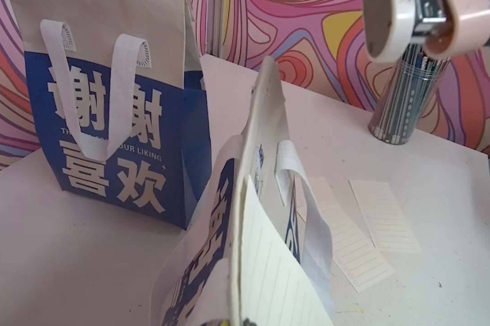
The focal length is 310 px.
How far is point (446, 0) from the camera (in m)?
0.120
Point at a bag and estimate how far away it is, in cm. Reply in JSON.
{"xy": [117, 94], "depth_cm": 30.5}
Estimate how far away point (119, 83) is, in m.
0.300
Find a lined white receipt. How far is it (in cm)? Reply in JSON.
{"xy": [386, 224], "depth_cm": 46.9}
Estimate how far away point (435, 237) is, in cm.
45.9
